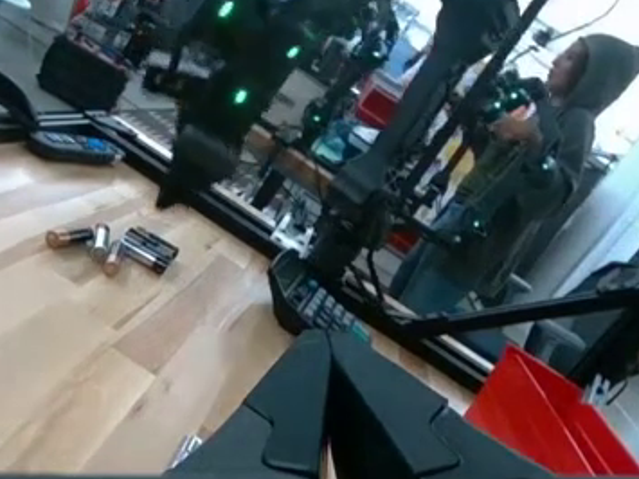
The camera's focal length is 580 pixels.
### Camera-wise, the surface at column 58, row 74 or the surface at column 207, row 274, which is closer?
the surface at column 207, row 274

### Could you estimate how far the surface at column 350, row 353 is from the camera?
3.7 inches

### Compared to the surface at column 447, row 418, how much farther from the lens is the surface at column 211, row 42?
16.0 inches

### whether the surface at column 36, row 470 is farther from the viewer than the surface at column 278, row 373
yes

